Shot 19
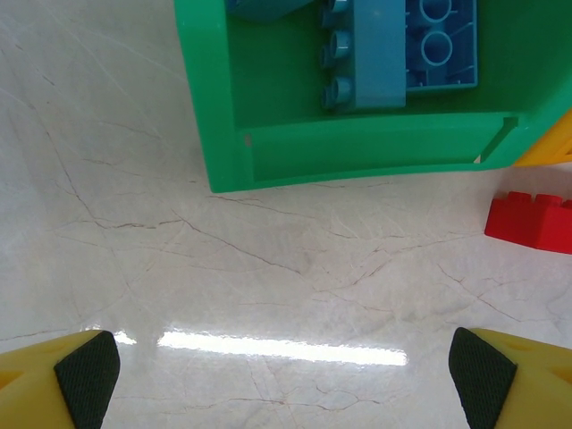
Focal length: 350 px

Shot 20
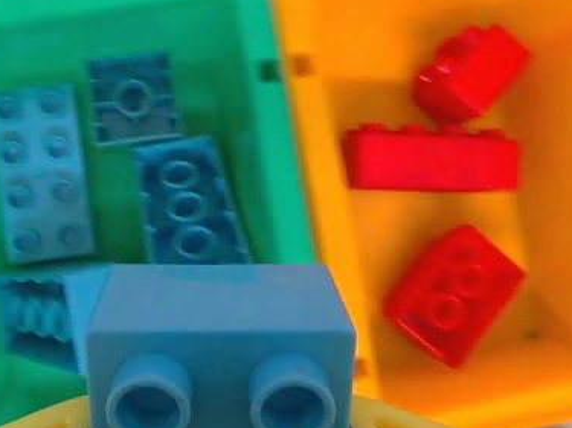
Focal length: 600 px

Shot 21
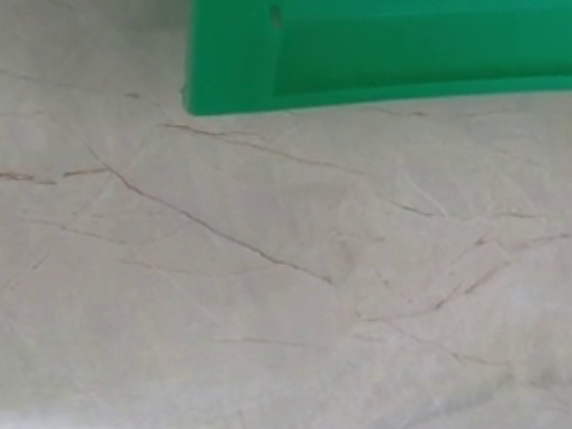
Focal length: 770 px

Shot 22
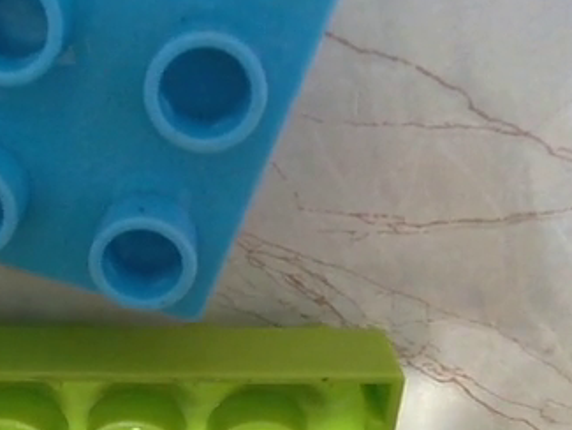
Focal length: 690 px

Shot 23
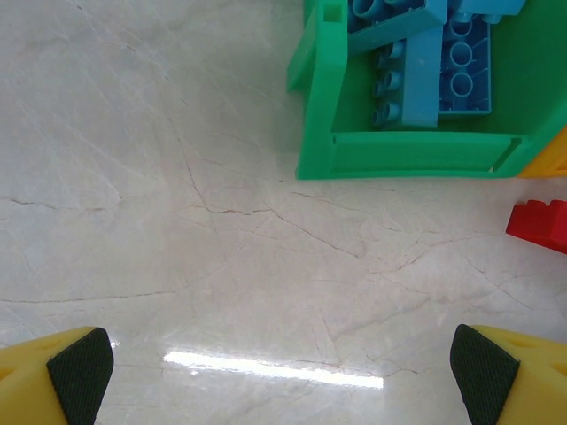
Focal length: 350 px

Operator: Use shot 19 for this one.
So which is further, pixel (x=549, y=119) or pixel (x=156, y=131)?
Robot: pixel (x=156, y=131)
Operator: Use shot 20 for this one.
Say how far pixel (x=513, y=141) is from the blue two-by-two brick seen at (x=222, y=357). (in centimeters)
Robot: 19.4
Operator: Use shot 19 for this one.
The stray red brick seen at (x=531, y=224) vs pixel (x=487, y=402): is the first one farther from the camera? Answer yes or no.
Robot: Yes
